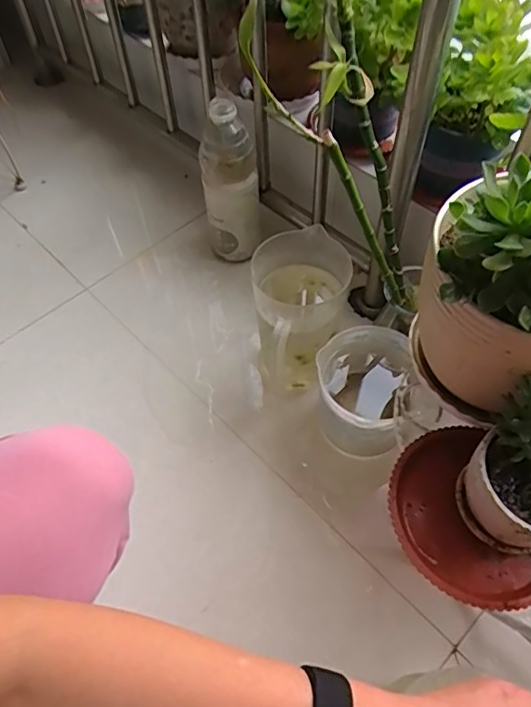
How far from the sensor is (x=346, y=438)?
30.29 inches

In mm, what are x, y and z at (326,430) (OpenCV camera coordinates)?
(90, 115, 788)

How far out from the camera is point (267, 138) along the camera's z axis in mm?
885

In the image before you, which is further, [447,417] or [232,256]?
[232,256]

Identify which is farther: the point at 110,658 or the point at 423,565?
the point at 423,565

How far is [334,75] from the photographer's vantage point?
552 millimetres

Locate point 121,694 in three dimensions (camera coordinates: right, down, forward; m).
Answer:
(-0.068, 0.160, 0.250)

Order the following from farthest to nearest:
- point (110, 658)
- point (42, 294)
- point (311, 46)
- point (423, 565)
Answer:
point (42, 294) > point (311, 46) > point (423, 565) > point (110, 658)

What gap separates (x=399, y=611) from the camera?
0.666m

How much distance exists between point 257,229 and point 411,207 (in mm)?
296

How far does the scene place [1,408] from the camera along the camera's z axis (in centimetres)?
86.3

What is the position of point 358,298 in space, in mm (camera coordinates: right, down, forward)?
(162, -96, 923)

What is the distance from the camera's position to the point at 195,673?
0.268 meters

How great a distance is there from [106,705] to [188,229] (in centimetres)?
87.9

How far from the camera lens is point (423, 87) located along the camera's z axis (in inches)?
23.39

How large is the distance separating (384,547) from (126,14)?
1050 mm

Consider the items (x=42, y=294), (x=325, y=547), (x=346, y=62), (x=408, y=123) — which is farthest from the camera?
(x=42, y=294)

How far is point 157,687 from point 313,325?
497 mm

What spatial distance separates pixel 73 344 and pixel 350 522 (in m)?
0.534

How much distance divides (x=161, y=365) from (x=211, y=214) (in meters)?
0.273

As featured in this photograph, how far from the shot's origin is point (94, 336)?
2.985 feet

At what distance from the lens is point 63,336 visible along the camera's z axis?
909 mm

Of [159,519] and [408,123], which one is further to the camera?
[159,519]
